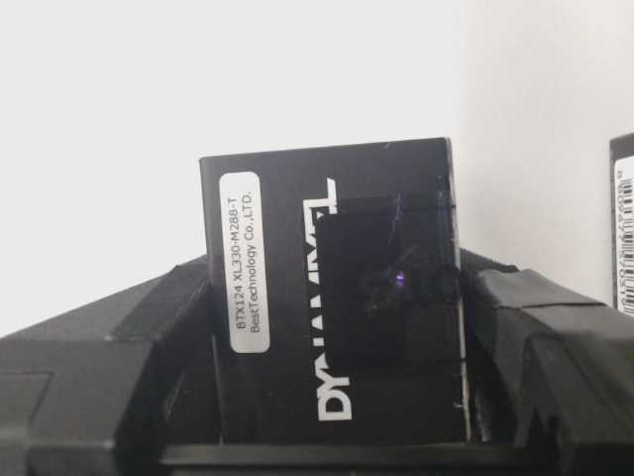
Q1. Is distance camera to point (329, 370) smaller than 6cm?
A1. no

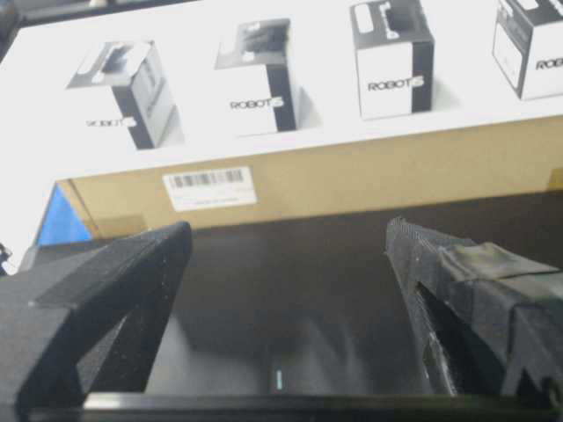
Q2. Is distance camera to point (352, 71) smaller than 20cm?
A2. no

